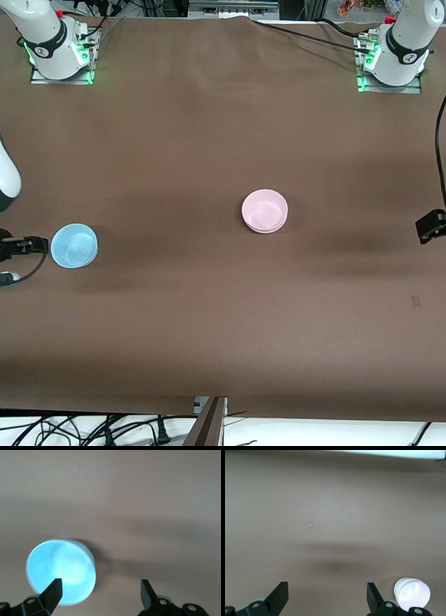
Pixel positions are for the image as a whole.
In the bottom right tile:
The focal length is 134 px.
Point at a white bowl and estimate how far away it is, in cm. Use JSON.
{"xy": [404, 582], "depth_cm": 49.3}
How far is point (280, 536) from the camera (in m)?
0.519
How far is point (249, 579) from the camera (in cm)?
53.5
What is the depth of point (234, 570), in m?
0.532
